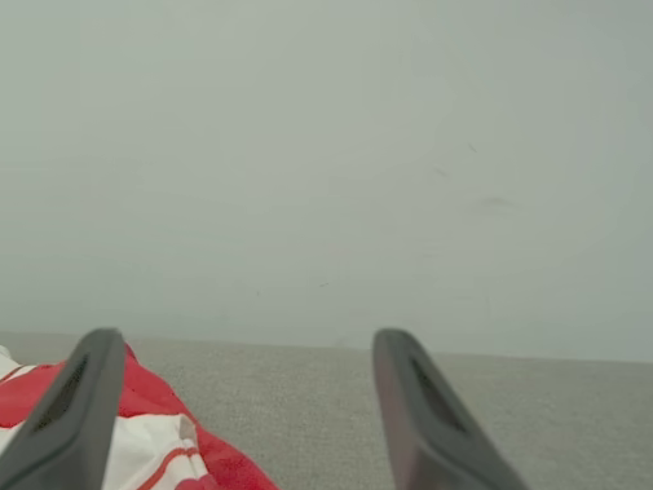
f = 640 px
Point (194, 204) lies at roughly 650 millimeters from the camera.
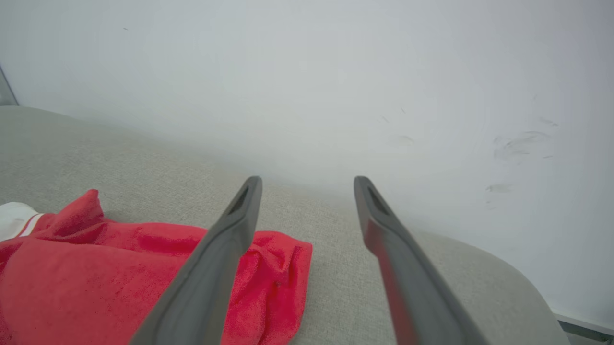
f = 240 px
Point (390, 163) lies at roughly 494 millimeters from the camera.
